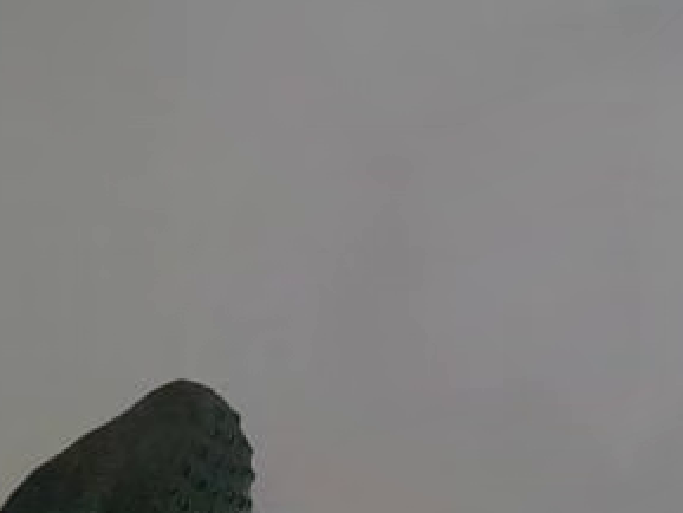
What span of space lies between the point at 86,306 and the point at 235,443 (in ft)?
0.132

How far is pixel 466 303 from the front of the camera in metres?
0.115

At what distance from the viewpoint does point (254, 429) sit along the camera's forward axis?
110mm

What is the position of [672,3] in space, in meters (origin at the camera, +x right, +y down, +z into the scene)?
(0.051, -0.039, 0.146)

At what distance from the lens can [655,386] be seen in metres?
0.102

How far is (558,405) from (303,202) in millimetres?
49

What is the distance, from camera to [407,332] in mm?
115

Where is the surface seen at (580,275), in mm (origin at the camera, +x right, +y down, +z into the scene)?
(29, 2, 115)

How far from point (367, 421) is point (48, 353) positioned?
4.4cm

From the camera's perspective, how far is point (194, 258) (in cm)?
13.1

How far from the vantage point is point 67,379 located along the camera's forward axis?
12.2cm

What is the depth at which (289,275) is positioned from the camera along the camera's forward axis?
4.93 inches

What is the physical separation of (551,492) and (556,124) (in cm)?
5.7

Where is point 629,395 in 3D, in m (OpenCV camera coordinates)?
(0.032, 0.015, 0.102)

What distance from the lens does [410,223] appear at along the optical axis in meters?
0.127

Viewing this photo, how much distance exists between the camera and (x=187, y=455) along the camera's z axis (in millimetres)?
85
